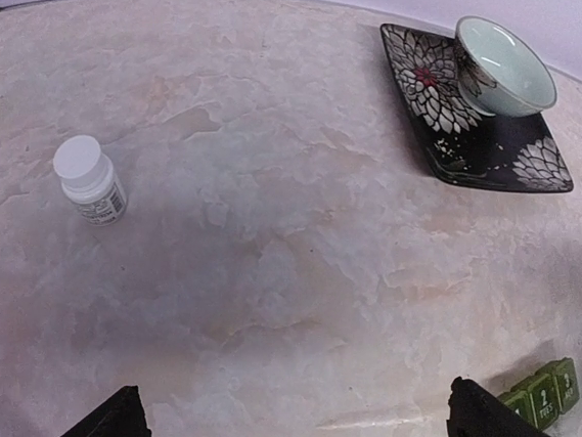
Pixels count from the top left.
[request] Which side would I find the dark patterned plate at pixel (474,150) on relative to my fingers, left or right?
[reply] right
[request] what in-plane offset gets the end effector aligned with the small white bottle at pixel (92,186) in the wrist cam view
Measure in m.
[reply] left: 0.110 m, up: 0.030 m
[request] From the hand camera, give the dark patterned plate at pixel (474,150)'s vertical offset from the gripper centerline. Measure in m.
[reply] up: 0.021 m
[request] What's the distance to the small white bottle at pixel (92,186) from the camera position? Measure in m.
[reply] approx. 0.176 m
